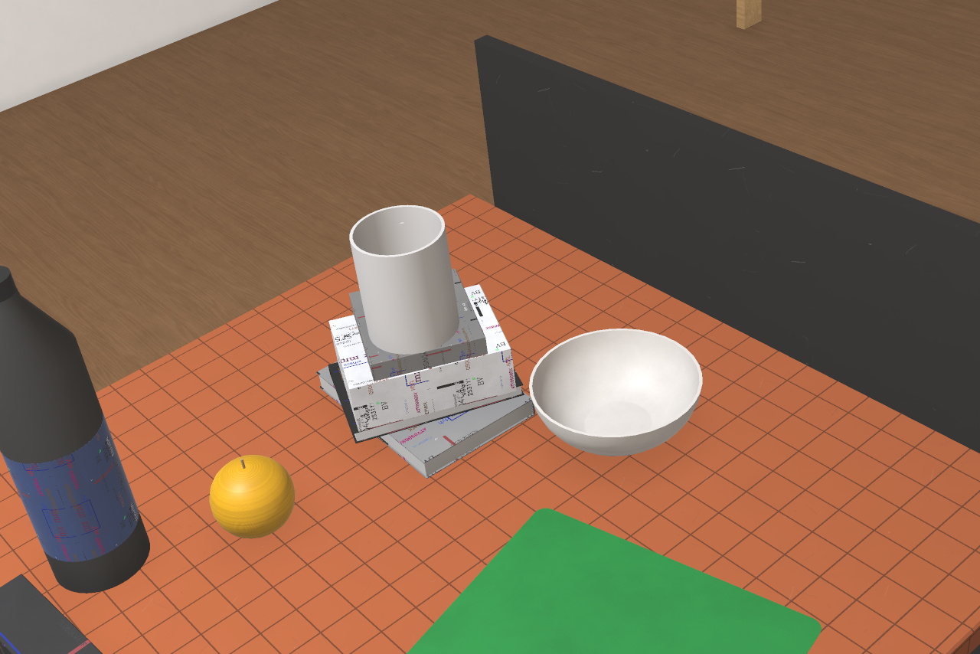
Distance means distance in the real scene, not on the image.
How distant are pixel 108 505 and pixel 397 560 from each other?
0.834ft

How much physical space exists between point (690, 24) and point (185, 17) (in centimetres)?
162.5

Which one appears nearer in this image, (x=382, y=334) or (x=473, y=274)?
(x=382, y=334)

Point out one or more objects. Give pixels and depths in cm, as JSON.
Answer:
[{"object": "bowl", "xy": [616, 390], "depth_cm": 131.9}]

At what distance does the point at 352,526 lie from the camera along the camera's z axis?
3.984 feet

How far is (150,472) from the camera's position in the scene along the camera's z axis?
1306 millimetres

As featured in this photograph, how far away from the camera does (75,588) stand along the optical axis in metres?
1.181

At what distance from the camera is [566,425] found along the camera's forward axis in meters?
1.280

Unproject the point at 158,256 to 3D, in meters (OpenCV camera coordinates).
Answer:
(-0.813, -0.172, 3.262)

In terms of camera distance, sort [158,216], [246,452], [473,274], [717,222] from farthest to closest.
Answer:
[158,216], [473,274], [717,222], [246,452]

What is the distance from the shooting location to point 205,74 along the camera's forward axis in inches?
161.45

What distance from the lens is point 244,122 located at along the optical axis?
3807 mm

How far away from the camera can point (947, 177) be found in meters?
3.165

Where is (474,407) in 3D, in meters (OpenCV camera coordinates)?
(-0.015, 0.079, 1.299)

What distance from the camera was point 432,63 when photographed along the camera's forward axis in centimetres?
398.6

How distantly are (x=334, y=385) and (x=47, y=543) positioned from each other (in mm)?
326

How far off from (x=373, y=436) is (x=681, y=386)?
30.0 cm

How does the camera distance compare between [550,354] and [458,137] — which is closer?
[550,354]
